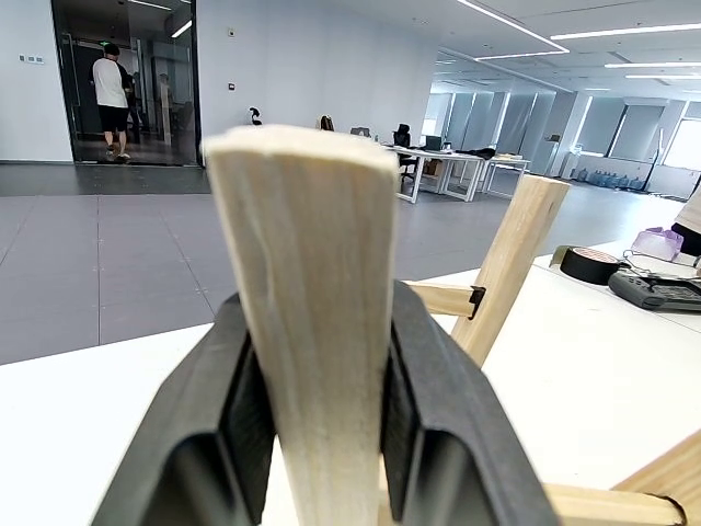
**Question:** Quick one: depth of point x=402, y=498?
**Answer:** about 6.2 cm

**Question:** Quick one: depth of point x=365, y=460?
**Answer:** about 7.6 cm

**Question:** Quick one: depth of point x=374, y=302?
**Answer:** about 6.1 cm

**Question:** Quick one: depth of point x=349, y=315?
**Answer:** about 6.1 cm

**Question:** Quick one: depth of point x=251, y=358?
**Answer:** about 6.4 cm

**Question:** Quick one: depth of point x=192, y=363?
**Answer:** about 6.2 cm

